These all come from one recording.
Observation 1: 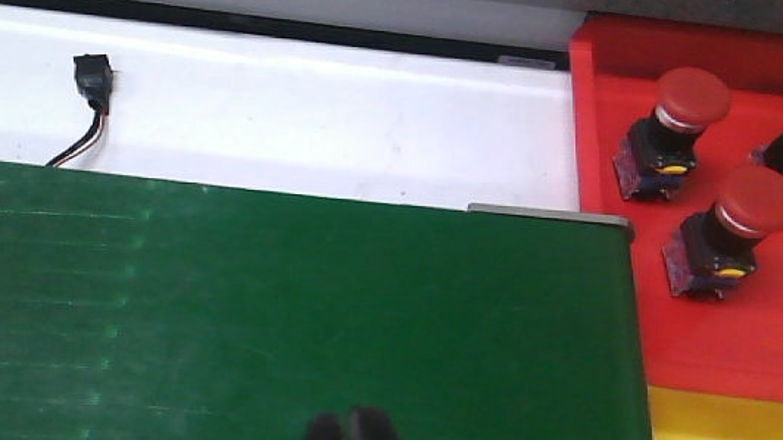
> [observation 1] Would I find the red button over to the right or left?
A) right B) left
A)
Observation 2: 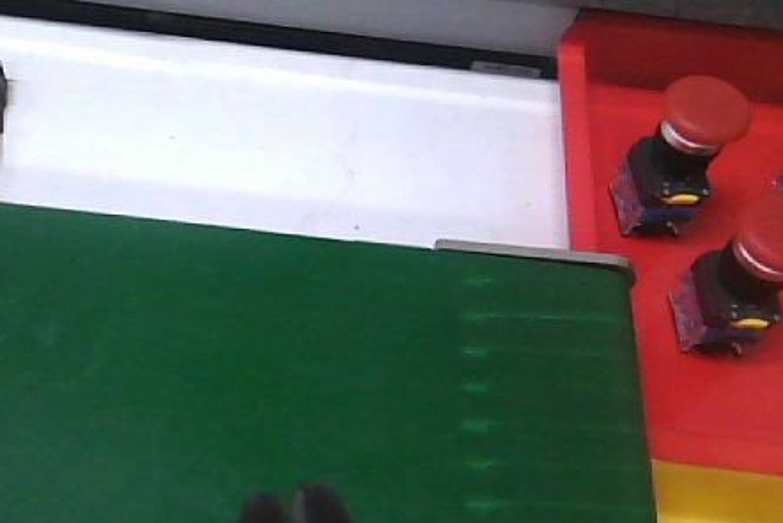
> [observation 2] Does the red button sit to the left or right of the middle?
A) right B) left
A)
